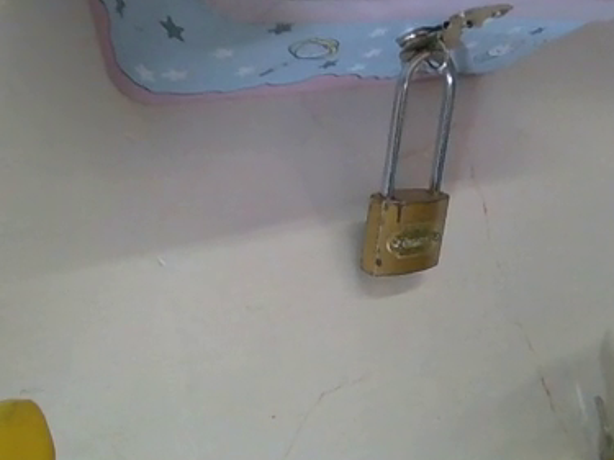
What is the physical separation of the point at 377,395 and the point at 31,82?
0.138 meters

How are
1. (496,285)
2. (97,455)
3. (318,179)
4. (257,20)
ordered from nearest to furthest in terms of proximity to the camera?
(257,20), (97,455), (318,179), (496,285)

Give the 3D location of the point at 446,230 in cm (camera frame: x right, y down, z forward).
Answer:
(5.3, 0.0, 24.0)

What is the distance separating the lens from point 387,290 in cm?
22.1

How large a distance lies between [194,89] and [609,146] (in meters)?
0.222

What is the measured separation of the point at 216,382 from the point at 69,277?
49 mm

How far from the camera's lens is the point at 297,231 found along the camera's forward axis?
207 mm

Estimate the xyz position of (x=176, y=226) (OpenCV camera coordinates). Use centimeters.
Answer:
(-3.7, -0.1, 18.6)

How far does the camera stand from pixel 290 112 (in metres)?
0.213

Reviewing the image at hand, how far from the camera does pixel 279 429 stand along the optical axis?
0.627 feet

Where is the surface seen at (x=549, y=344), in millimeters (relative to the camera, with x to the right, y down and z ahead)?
(99, 47, 258)

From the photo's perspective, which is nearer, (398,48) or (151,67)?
(151,67)

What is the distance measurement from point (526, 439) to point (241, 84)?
0.168 meters

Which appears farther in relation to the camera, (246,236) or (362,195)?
(362,195)

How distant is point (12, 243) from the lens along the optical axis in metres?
0.164

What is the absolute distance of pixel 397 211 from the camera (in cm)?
20.2

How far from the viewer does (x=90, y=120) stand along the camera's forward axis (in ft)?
0.587

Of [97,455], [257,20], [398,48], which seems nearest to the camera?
[257,20]

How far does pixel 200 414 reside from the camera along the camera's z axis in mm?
180

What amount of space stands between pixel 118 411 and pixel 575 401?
18.3cm

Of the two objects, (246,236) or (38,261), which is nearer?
(38,261)

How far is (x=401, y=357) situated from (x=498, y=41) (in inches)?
4.49

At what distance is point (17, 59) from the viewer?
17.2cm
